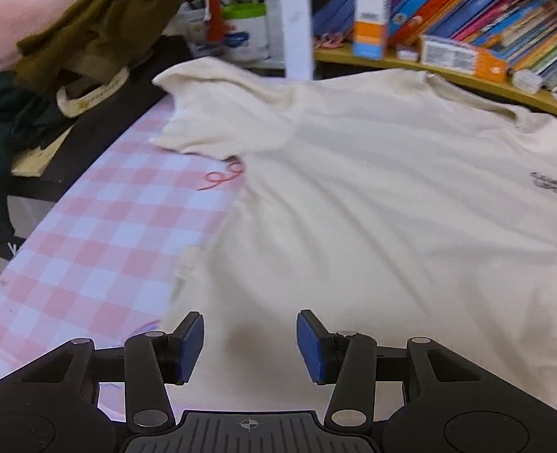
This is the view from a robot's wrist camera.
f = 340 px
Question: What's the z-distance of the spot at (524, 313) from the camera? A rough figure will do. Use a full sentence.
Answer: The spot at (524, 313) is at a depth of 20 cm.

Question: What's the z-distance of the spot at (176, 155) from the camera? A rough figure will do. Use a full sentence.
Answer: The spot at (176, 155) is at a depth of 35 cm.

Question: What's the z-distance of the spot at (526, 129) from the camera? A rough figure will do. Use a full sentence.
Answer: The spot at (526, 129) is at a depth of 38 cm.

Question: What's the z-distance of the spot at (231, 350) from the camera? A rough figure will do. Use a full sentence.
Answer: The spot at (231, 350) is at a depth of 19 cm.

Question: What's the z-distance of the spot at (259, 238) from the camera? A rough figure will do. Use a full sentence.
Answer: The spot at (259, 238) is at a depth of 26 cm.

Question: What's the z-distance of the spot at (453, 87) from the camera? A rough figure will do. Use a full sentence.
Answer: The spot at (453, 87) is at a depth of 42 cm.

